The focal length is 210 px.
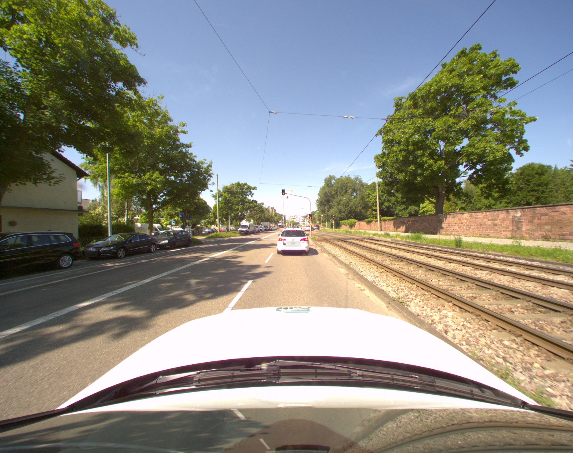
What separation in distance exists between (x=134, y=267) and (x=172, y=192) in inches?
496

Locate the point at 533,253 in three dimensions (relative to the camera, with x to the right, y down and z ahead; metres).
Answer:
(8.95, 1.02, 7.90)

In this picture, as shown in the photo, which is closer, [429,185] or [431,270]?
[431,270]

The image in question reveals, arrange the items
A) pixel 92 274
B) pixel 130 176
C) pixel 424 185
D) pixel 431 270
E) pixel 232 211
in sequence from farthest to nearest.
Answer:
1. pixel 232 211
2. pixel 424 185
3. pixel 130 176
4. pixel 92 274
5. pixel 431 270

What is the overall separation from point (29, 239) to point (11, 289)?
352cm

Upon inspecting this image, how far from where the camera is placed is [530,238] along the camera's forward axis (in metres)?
13.1

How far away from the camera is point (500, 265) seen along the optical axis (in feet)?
25.1

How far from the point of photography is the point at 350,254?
36.9 feet

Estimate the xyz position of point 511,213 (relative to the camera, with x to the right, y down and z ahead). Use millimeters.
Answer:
(14662, -756, 14219)

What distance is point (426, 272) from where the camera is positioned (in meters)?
6.83

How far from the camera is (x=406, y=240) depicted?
1637cm

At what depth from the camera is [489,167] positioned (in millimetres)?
19330

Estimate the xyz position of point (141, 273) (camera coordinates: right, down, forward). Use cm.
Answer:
(-503, 161, 724)

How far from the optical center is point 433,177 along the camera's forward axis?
22.4 metres

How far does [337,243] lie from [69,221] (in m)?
23.2

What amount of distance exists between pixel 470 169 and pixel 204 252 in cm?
2452

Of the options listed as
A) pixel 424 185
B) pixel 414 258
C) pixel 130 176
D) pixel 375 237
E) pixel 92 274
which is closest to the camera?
pixel 92 274

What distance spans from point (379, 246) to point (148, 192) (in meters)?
19.9

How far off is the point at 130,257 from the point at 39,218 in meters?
10.5

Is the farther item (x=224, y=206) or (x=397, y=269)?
(x=224, y=206)

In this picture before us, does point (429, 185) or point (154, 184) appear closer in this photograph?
point (154, 184)

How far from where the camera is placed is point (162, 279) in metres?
6.28

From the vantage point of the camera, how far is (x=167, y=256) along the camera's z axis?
39.1 ft
